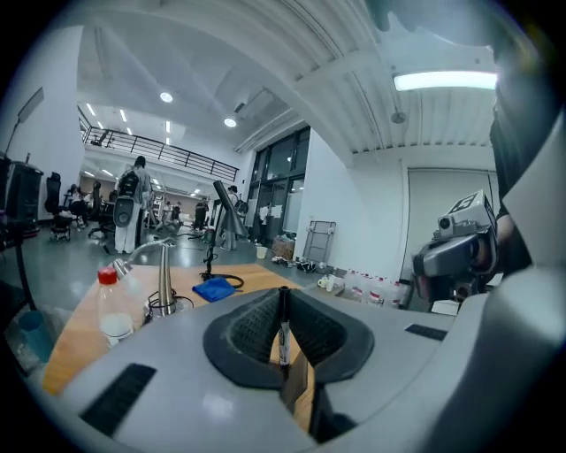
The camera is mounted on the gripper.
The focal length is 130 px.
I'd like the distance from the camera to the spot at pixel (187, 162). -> 442 cm.
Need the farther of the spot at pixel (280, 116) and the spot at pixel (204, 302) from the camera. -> The spot at pixel (280, 116).
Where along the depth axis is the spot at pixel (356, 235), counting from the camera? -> 239 cm.
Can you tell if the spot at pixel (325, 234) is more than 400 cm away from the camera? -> No.
